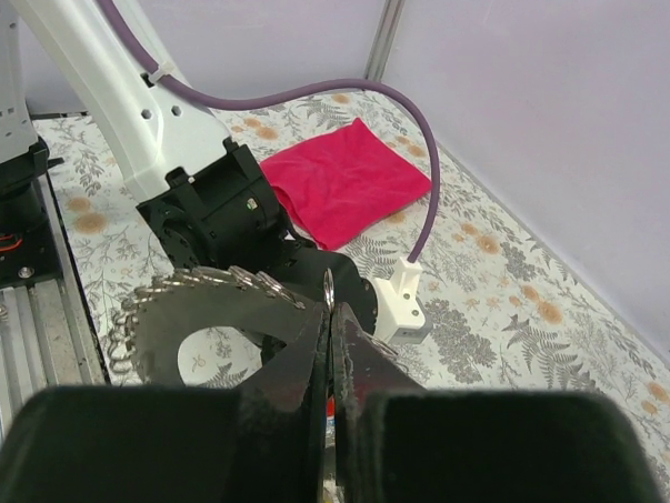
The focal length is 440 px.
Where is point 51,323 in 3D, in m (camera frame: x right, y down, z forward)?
(-0.311, 0.079, 0.472)

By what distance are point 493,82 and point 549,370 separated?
1.722 ft

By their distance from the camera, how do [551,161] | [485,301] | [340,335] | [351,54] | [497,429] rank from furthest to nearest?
1. [351,54]
2. [551,161]
3. [485,301]
4. [340,335]
5. [497,429]

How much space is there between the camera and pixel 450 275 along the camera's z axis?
2.191 ft

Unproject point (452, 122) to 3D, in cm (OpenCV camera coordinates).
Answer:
(24.7, -27.1, 91.4)

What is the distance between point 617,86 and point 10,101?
0.762 metres

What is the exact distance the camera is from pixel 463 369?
1.833ft

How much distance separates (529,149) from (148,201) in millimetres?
708

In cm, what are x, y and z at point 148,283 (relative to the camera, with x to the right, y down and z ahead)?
(-23.0, 4.0, 53.5)

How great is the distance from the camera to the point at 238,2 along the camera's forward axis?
0.789 meters

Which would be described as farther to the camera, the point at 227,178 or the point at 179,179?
the point at 227,178

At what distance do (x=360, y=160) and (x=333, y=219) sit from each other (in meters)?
0.182

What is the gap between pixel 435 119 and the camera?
95.1 centimetres

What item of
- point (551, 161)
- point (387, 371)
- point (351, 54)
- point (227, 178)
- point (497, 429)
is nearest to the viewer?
point (497, 429)

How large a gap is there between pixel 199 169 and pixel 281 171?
1.408 feet

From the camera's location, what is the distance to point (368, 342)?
10.4 cm

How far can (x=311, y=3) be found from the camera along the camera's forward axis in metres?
0.865

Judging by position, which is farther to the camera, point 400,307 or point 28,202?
point 28,202

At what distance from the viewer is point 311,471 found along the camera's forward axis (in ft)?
0.199

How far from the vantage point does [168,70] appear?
10.13 inches

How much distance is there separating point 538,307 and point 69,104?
85.4 centimetres

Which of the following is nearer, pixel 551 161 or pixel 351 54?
pixel 551 161

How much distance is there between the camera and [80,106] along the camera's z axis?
768 mm
